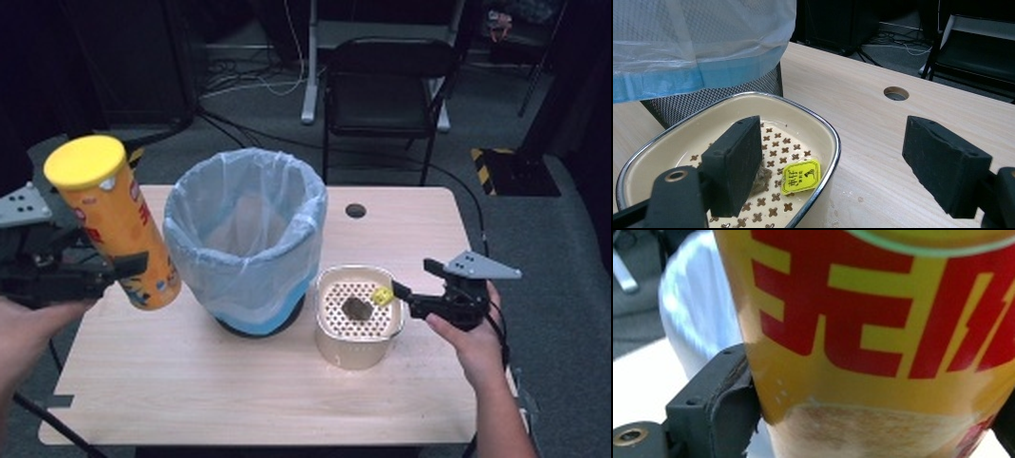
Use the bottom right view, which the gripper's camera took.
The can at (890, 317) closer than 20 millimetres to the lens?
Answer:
no
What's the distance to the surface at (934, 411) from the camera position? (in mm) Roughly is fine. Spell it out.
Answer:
fifty-eight millimetres
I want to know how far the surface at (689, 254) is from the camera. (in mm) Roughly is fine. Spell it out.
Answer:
two hundred ninety-seven millimetres
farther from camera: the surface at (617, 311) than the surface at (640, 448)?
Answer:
yes
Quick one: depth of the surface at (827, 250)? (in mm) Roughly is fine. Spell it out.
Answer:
forty-one millimetres
